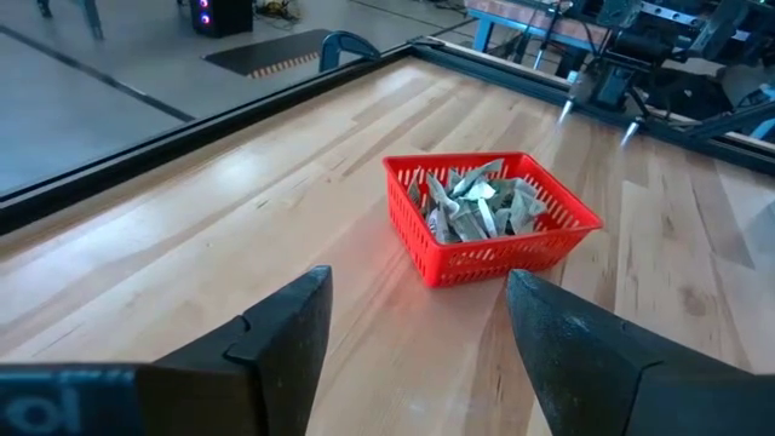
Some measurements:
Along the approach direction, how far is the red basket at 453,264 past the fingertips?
About 158 mm.

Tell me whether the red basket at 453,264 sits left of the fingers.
No.

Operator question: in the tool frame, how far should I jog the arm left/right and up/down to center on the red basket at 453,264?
Right 35 mm and down 70 mm.

